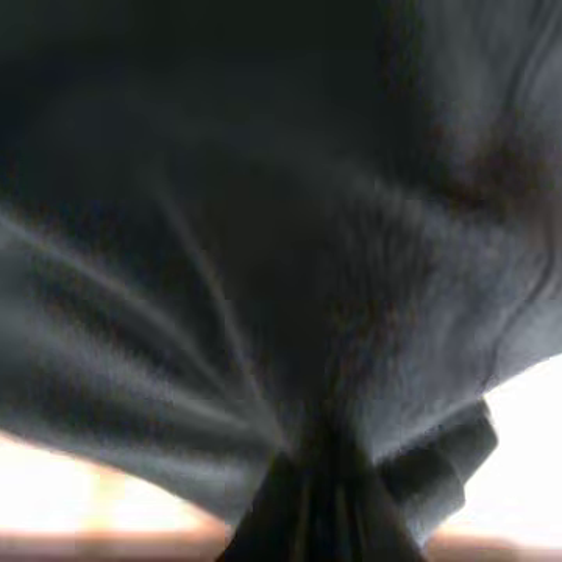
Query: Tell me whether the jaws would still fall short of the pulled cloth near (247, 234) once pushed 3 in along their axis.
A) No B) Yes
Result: B) Yes
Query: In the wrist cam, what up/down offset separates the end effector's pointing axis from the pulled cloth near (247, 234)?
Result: up 0.3 in
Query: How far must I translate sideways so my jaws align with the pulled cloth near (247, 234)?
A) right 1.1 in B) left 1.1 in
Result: B) left 1.1 in
